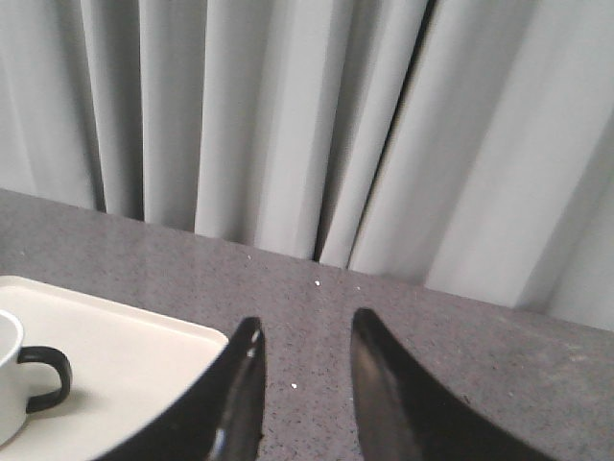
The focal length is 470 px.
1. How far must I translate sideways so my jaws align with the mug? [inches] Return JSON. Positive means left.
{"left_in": 9}
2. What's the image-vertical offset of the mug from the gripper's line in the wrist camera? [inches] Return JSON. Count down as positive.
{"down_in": 8}
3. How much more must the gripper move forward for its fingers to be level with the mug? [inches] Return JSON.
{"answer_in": 8}
